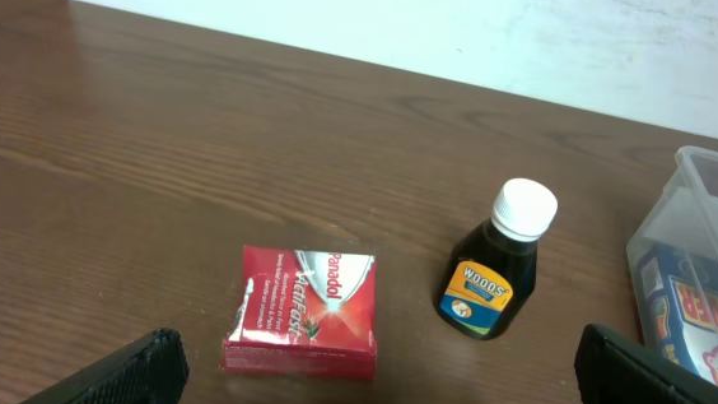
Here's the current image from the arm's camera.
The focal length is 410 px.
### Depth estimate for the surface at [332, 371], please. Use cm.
Somewhere near 24.0 cm.

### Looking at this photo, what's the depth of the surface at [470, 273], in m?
0.246 m, roughly.

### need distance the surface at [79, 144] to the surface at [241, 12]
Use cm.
31.4 cm

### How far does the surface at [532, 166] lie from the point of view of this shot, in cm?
It's about 44.6 cm away.

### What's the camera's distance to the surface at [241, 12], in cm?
The camera is 58.6 cm from the surface at [241, 12].

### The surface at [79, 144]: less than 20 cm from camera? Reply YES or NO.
NO.

